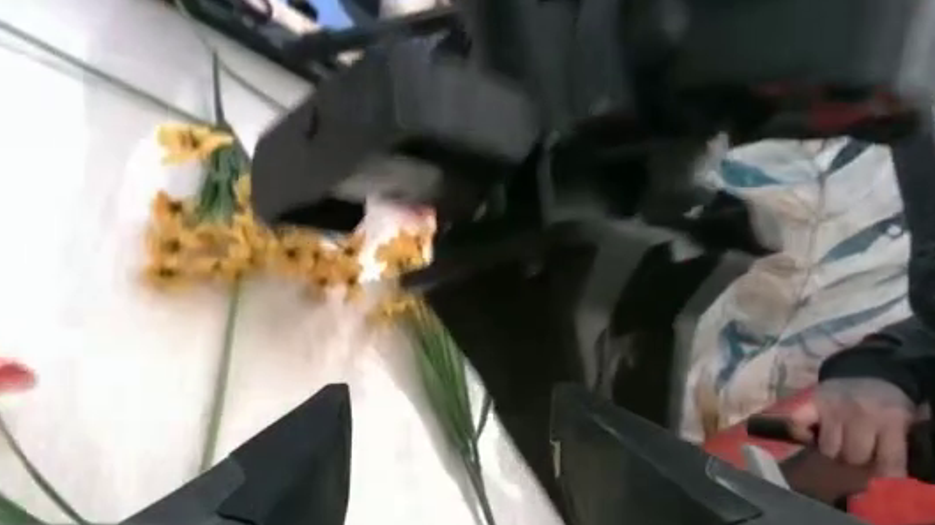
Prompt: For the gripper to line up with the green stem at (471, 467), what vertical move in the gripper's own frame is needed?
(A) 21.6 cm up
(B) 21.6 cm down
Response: (B)

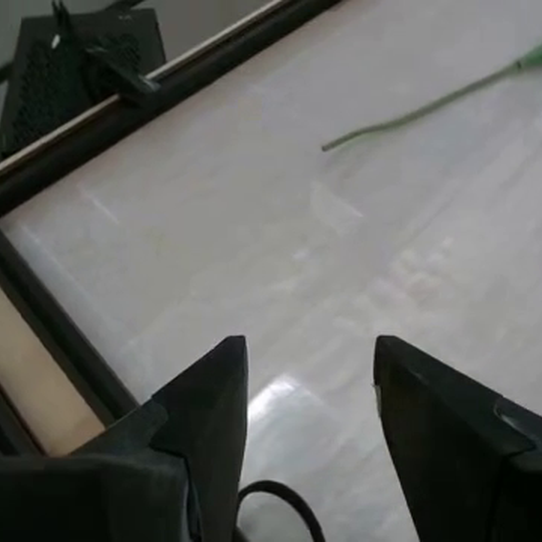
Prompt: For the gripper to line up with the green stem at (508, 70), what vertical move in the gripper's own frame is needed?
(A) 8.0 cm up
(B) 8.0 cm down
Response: (A)

